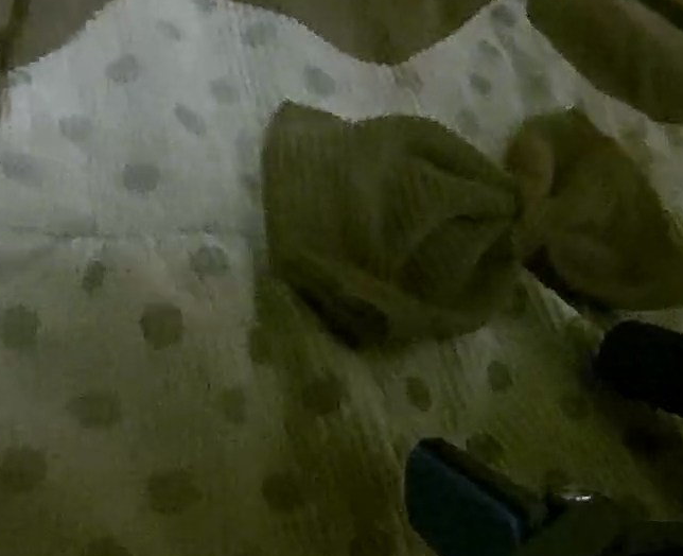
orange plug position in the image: Not in this picture
the spot at (x=89, y=412) z-depth (centimeters): 15
the brown bow at (x=420, y=220) depth (from camera) (centimeters): 20
